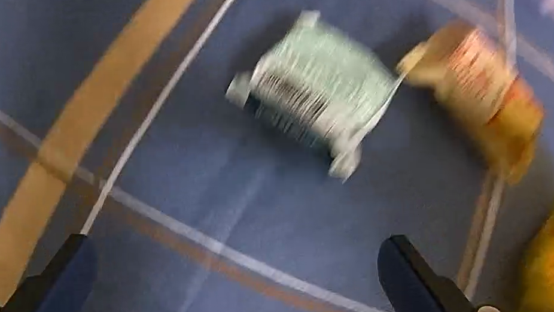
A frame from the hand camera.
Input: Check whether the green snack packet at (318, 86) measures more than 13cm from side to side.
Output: No
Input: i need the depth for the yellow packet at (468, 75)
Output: 16.6cm
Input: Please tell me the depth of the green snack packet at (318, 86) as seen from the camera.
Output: 16.5cm
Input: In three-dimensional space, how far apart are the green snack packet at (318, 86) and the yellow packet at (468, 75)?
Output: 8.7cm
